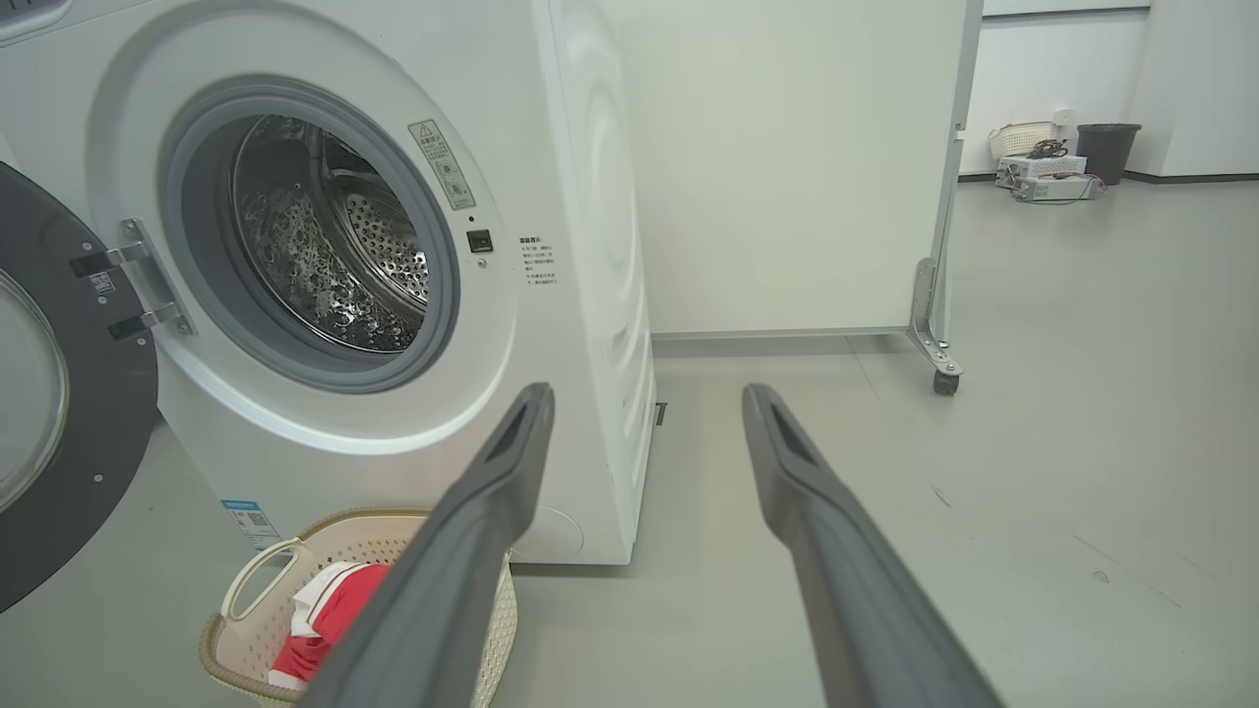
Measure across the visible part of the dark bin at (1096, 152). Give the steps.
Actual span ≈ 28.4 cm
Opposite edges: (1076, 151), (1128, 155)
Span in the image = √((1128 − 1076)² + (155 − 151)²) = 52 px
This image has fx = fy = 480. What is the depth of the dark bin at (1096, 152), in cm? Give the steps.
Distance from the camera = focal length × actual span ÷ span in the image = 480 × 28.4 ÷ 52 = 262.2 cm
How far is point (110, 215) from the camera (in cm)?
50.9
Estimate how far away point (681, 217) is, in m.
1.065
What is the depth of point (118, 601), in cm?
74.8
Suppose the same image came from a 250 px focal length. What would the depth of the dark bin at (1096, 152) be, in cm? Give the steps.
Distance from the camera = focal length × actual span ÷ span in the image = 250 × 28.4 ÷ 52 = 136.5 cm
